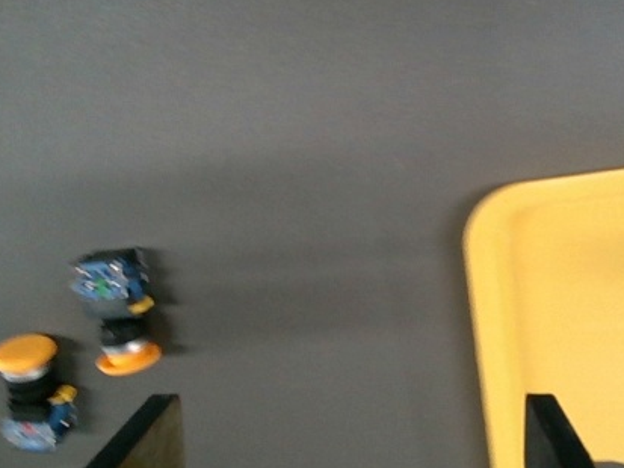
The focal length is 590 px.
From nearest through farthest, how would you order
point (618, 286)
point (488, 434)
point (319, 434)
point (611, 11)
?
point (611, 11)
point (618, 286)
point (488, 434)
point (319, 434)

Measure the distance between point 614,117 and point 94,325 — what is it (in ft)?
1.227

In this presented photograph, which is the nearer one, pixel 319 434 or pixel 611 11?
pixel 611 11

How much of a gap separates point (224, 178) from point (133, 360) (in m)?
0.137

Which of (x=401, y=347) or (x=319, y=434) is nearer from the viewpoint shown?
(x=401, y=347)

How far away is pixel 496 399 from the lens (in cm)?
36.4

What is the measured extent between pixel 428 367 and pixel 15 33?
339 millimetres

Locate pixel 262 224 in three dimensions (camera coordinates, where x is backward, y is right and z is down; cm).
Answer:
(-38.6, -3.1, -0.7)

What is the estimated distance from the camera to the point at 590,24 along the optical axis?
30.6 cm

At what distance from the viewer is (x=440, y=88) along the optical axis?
1.096 ft

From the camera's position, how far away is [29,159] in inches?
15.90

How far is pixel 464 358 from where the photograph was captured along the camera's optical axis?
1.275 ft

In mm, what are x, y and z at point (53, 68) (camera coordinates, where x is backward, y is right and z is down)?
(-379, -160, -103)

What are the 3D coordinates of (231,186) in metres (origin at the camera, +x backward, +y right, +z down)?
(-0.382, -0.050, -0.031)

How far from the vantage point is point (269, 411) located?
434 millimetres

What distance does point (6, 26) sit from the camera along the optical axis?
375mm

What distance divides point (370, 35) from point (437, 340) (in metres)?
0.201

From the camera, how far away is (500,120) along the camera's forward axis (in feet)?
1.091

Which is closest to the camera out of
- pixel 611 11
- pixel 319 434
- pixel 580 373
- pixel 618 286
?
pixel 611 11

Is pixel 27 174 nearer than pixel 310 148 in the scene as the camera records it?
No

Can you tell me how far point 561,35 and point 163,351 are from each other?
0.336 m

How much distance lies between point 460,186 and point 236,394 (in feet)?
0.724

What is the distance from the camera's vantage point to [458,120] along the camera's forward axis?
338mm
